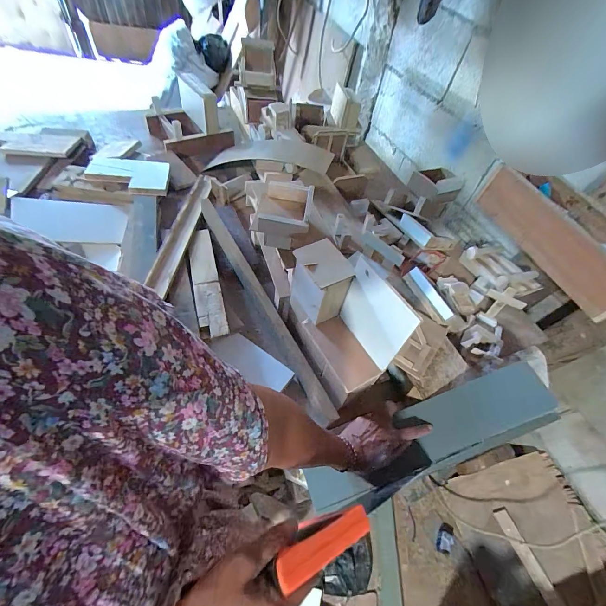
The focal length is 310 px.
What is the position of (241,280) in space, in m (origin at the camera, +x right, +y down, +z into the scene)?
(-0.133, -0.048, 0.676)

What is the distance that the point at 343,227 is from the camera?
0.727 m

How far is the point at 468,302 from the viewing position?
28.09 inches

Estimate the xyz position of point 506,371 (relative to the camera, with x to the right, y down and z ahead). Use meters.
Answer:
(0.327, 0.110, 0.501)

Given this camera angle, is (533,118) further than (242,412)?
Yes

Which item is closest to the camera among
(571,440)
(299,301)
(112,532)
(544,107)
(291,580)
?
(112,532)

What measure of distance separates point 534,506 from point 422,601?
1.574 ft

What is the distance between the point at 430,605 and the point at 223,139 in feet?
5.421

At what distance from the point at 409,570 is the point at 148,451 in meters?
1.245

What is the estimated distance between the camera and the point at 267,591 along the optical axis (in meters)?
0.234

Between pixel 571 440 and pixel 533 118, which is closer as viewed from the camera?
pixel 533 118

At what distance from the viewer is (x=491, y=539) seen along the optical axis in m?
1.048

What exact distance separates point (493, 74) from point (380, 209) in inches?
16.02

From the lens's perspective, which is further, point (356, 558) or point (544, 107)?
point (356, 558)

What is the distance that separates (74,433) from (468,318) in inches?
29.61

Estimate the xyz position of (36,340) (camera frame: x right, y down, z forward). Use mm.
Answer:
(-108, 15, 126)

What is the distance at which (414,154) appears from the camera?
122.0 centimetres

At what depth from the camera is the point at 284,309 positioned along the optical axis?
597 millimetres

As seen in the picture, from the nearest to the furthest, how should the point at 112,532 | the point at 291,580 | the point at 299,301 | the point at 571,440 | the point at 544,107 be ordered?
the point at 112,532, the point at 291,580, the point at 299,301, the point at 544,107, the point at 571,440

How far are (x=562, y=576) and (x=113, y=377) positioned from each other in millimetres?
1428

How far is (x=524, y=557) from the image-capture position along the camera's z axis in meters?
0.995

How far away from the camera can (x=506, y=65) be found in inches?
29.32

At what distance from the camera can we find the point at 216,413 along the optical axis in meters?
0.223
